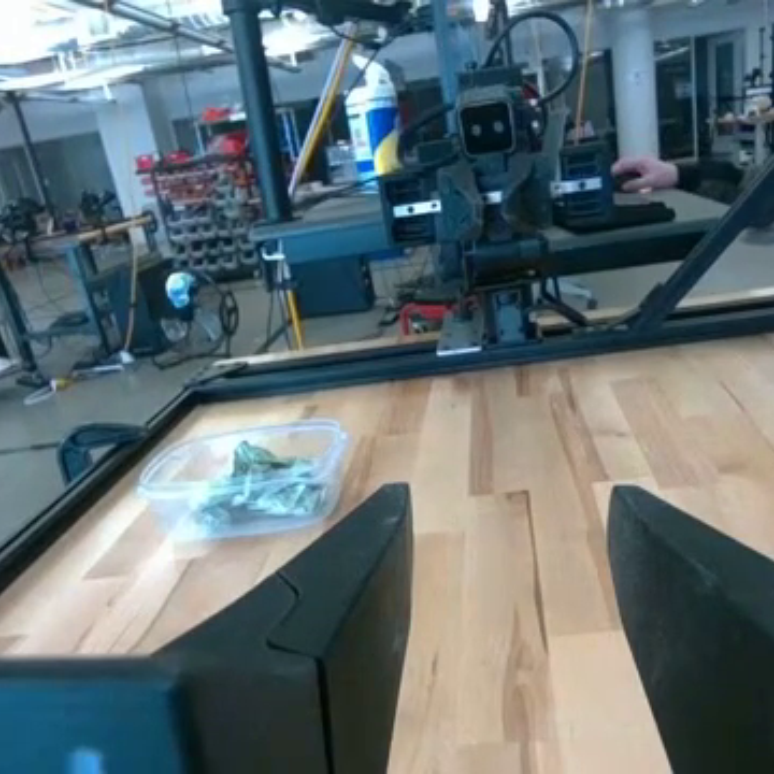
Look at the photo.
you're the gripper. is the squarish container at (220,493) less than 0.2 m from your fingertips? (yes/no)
no
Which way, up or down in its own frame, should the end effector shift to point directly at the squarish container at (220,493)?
down
